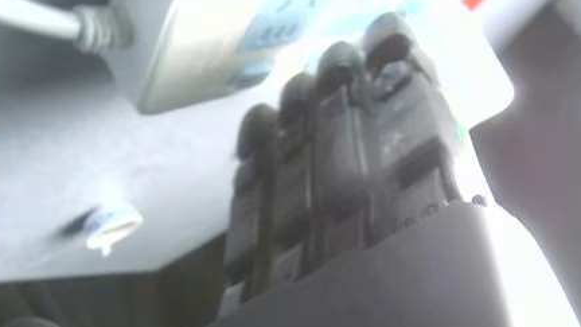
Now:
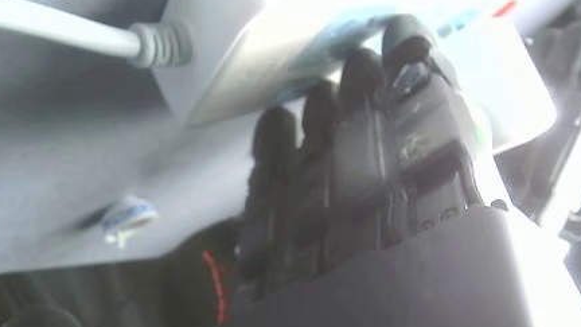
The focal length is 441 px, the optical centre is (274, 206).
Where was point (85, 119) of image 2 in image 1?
[49, 113]
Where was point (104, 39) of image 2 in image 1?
[45, 21]
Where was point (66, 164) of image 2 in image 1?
[38, 163]
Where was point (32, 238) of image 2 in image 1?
[15, 244]
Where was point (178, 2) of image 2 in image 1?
out of view
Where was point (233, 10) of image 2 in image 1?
out of view
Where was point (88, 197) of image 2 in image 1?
[67, 199]
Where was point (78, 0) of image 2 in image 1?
out of view
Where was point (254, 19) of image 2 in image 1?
out of view
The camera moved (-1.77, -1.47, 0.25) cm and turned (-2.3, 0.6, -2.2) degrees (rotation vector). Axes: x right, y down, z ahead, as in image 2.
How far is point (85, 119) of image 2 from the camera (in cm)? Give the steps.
In image 1: (49, 113)
Lens distortion: small
Without the rotation = (49, 113) rotated by (2.3, -0.6, 2.2) degrees = (45, 85)
Parallax in x = 45 - 85 = -40 px
Pixels from centre = 45 - 274 = -229 px
Depth = (focal length × move right - pixels from centre × move ahead) / parallax = (441 × (-1.77) - (-229) × 0.25) / (-40) = (-780.57 - (-57.25)) / (-40) = -723.32 / (-40) = 18.1 cm
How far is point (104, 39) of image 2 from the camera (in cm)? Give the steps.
In image 1: (45, 21)
Lens distortion: small
Without the rotation = (45, 21) rotated by (2.3, -0.6, 2.2) degrees = (43, -10)
Parallax in x = 43 - 104 = -61 px
Pixels from centre = 43 - 274 = -231 px
Depth = (focal length × move right - pixels from centre × move ahead) / parallax = (441 × (-1.77) - (-231) × 0.25) / (-61) = (-780.57 - (-57.75)) / (-61) = -722.82 / (-61) = 11.8 cm
